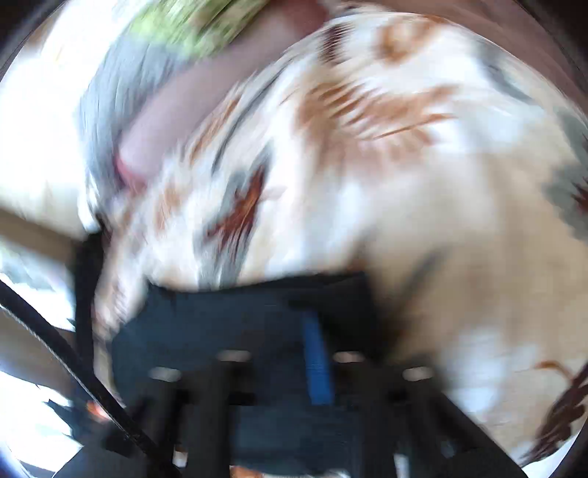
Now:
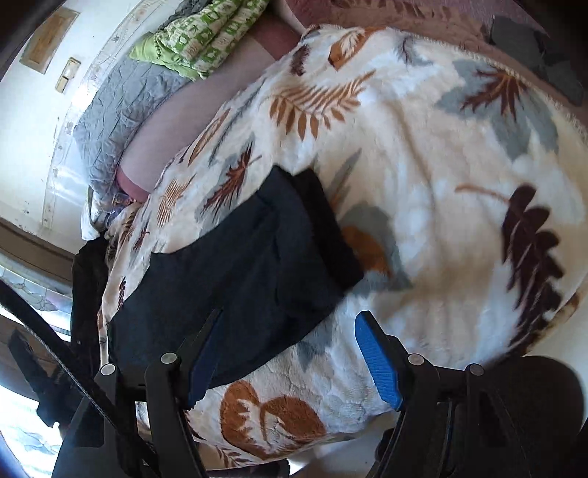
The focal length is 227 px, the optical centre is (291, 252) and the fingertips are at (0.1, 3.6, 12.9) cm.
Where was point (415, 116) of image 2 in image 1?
[521, 205]
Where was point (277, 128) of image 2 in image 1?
[308, 150]
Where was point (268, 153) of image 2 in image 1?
[294, 195]
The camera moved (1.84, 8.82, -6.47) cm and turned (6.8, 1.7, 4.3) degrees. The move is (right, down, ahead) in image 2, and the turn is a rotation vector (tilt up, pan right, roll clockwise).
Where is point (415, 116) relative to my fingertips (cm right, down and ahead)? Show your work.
In image 1: (521, 205)
Lens distortion: too large to triangulate
Estimated depth ≈ 14.6 cm
Right of the camera ≈ 10.6 cm
Down from the camera ≈ -11.6 cm
Offset = (right, down, depth) - fingertips = (10.6, -11.6, 14.6) - (0.1, 3.6, 12.9) = (10.5, -15.2, 1.7) cm
Between the fingers? no
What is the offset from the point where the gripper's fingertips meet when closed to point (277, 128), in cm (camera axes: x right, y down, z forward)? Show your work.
In image 1: (308, 150)
Lens distortion: too large to triangulate
Estimated depth ≈ 23.8 cm
Right of the camera ≈ -1.6 cm
Down from the camera ≈ -14.6 cm
Offset = (right, down, depth) - fingertips = (-1.6, -14.6, 23.8) - (0.1, 3.6, 12.9) = (-1.7, -18.2, 10.9) cm
Between the fingers? no
